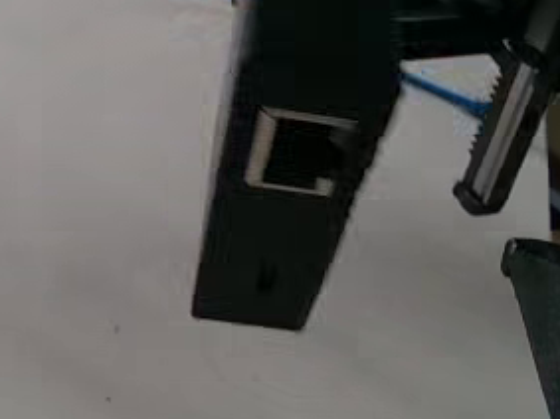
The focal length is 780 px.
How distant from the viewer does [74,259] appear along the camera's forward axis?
24.5 centimetres

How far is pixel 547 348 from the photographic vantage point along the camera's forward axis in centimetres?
9.7

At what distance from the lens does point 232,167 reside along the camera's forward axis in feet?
0.360

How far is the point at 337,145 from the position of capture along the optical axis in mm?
107

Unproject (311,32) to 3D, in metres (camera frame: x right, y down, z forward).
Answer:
(0.004, -0.024, 0.107)

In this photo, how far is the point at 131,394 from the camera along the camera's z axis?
0.221 meters

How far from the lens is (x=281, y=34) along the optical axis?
0.106 m

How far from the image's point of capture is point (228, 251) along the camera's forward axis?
123 millimetres

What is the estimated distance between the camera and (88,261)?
248 millimetres

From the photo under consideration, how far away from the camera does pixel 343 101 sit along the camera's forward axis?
0.337 feet
